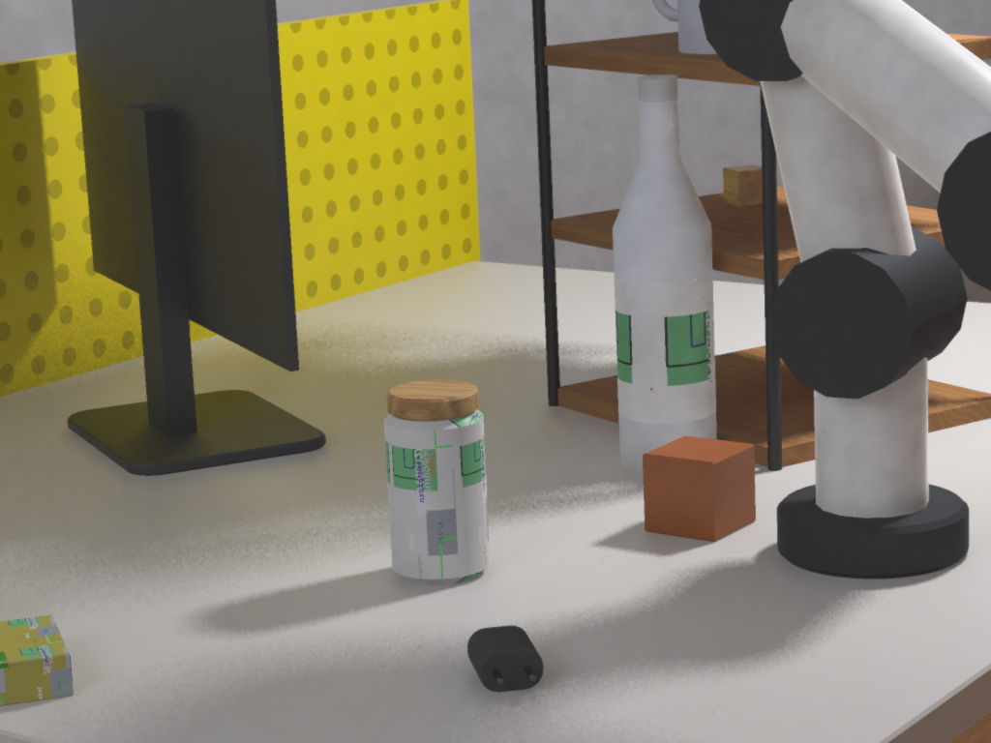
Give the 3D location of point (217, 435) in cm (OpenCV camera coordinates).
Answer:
(-23.0, 5.3, 202.0)

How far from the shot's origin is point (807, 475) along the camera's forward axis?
6.093 feet

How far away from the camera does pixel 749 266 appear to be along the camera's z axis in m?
1.865

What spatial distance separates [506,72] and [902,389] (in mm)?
2602

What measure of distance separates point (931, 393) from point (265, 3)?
66.1cm

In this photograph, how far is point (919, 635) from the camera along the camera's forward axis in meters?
1.490

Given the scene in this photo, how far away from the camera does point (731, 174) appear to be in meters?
2.112

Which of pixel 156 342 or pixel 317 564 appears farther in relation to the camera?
pixel 156 342

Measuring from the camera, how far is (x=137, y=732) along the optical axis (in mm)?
1387

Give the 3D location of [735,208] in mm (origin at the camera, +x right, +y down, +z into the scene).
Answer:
(205, -140, 2095)

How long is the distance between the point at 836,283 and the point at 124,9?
2.527 ft

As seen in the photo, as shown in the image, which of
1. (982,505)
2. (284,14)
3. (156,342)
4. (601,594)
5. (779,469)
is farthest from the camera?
(284,14)

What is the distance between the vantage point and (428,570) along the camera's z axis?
162.3cm

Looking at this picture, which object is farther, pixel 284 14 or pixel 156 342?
pixel 284 14

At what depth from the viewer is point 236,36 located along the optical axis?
181.7 cm

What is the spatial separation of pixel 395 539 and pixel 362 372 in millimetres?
650

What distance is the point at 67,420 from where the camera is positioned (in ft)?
6.922
